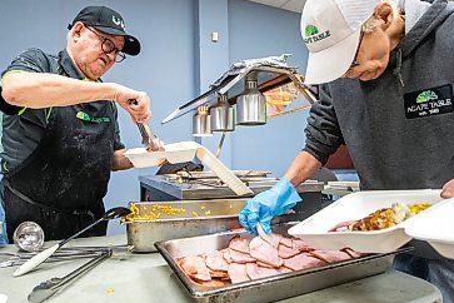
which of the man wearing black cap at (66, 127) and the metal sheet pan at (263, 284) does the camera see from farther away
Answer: man wearing black cap
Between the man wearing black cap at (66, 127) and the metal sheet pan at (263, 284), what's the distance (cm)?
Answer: 97.4
